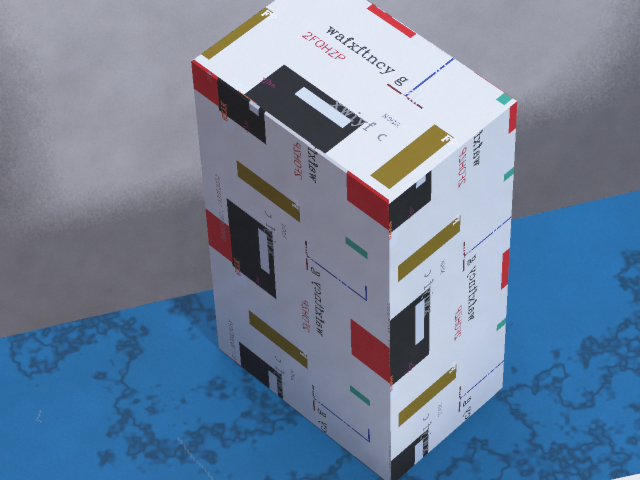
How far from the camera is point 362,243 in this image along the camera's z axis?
81.9 centimetres

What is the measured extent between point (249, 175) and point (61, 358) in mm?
149

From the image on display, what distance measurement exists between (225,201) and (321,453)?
4.42 inches

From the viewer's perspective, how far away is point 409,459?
3.000 feet

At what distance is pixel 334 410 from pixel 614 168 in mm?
544

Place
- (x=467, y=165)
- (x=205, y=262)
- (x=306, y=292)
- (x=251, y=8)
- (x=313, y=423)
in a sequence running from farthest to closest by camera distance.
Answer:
(x=205, y=262)
(x=251, y=8)
(x=313, y=423)
(x=306, y=292)
(x=467, y=165)

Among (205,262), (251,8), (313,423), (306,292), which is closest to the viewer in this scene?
(306,292)

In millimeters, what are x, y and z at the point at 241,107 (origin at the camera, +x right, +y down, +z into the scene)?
(-27, -45, 826)

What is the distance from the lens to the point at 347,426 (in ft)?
2.995

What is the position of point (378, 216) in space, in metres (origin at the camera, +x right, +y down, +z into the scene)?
(0.019, -0.008, 0.800)

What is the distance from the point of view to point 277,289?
88.8cm

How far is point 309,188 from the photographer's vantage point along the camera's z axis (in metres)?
0.824

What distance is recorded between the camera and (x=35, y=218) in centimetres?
131.6

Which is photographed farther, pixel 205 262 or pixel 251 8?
pixel 205 262

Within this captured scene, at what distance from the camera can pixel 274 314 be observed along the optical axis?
902 millimetres

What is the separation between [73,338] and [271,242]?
130 millimetres

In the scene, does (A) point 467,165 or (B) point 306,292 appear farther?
(B) point 306,292

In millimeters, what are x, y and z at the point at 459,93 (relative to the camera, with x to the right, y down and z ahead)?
(47, -49, 819)

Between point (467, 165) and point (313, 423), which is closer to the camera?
point (467, 165)

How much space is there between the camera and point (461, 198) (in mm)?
827

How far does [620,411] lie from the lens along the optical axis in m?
0.935

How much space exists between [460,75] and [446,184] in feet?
0.129

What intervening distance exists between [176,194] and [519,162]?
202mm
